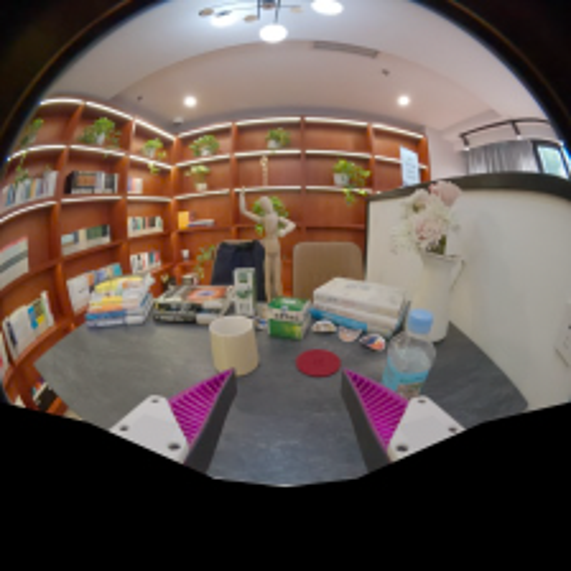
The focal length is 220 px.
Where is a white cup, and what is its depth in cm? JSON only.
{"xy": [233, 337], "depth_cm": 35.5}
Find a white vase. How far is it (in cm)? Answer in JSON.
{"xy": [439, 276], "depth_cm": 40.8}
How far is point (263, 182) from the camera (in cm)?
234.3
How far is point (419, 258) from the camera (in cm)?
73.7
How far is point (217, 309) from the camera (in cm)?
60.1
